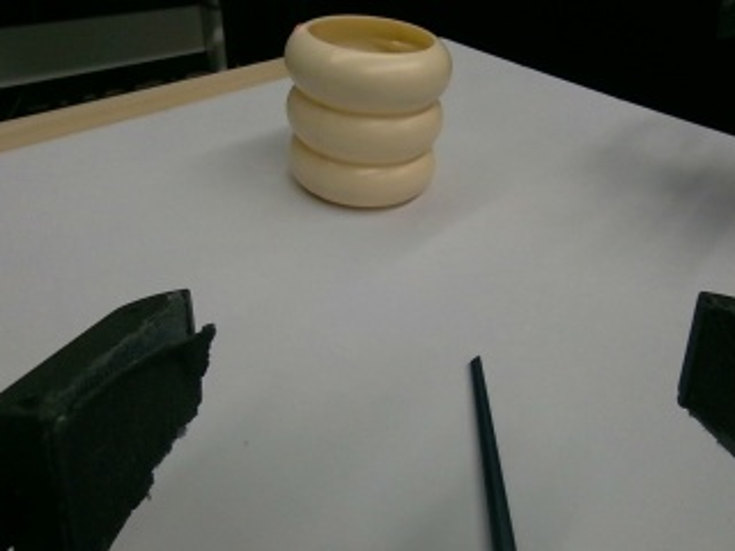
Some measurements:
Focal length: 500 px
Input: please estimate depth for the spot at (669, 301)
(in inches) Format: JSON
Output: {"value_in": 11.4}
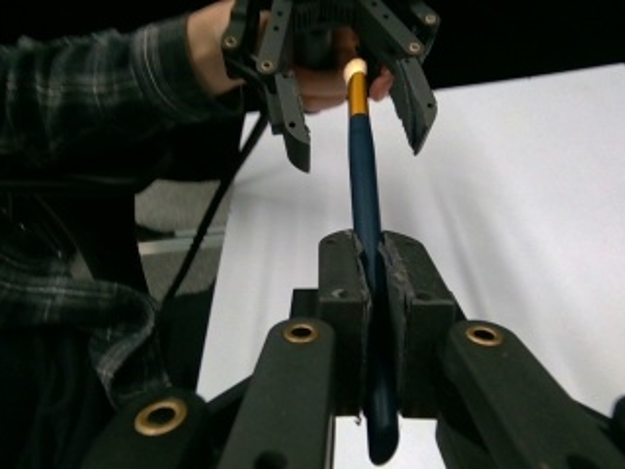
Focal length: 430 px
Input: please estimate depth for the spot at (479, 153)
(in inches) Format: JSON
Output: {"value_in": 17.1}
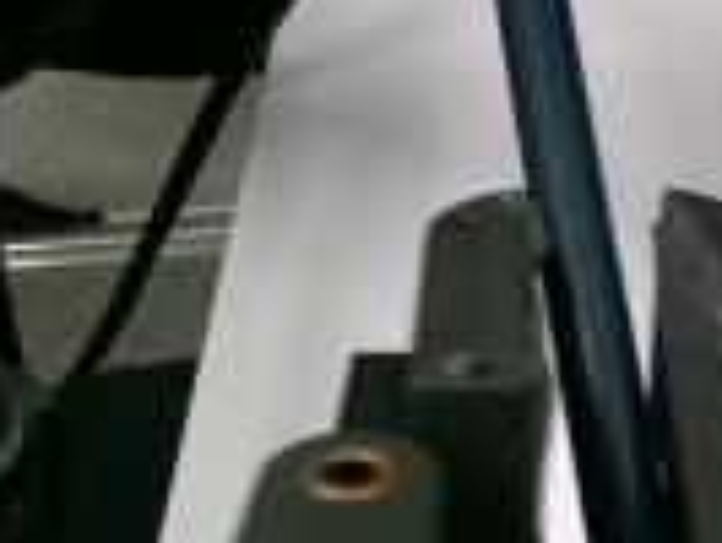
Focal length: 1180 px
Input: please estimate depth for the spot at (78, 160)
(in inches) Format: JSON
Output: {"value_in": 59.5}
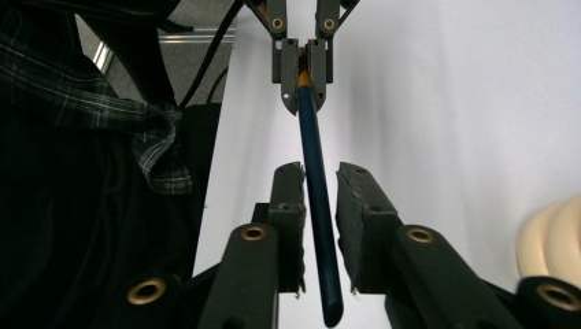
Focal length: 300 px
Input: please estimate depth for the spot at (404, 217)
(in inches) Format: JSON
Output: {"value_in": 10.5}
